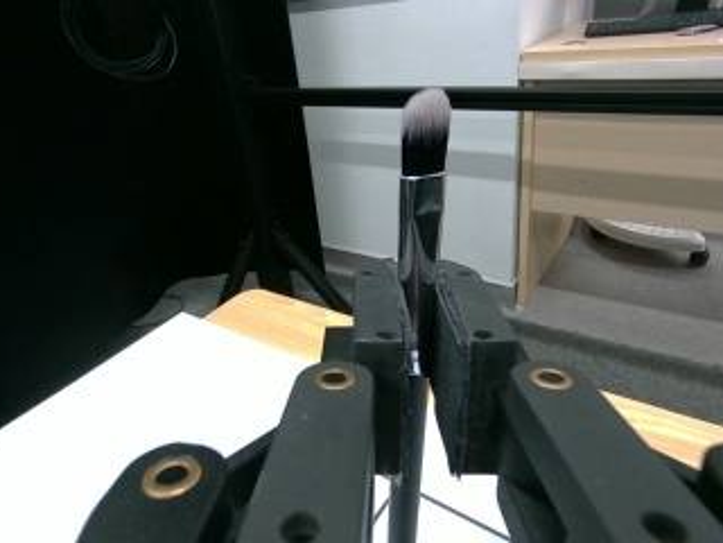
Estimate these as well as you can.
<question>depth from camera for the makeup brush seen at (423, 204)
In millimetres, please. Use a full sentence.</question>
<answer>The makeup brush seen at (423, 204) lies at roughly 91mm from the camera.</answer>
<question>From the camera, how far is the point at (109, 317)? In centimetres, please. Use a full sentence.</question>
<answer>The point at (109, 317) has a depth from the camera of 142.6cm.</answer>
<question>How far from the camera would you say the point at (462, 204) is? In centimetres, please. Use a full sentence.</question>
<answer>Relative to the camera, the point at (462, 204) sits at a depth of 145.7cm.</answer>
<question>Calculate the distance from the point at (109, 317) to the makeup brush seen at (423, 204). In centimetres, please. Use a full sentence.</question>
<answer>The real-world distance between the point at (109, 317) and the makeup brush seen at (423, 204) is approximately 153.2cm.</answer>
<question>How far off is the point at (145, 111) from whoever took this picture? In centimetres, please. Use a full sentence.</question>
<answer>The distance from the camera to the point at (145, 111) is 138.7cm.</answer>
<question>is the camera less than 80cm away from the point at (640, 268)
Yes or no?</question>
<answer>no</answer>
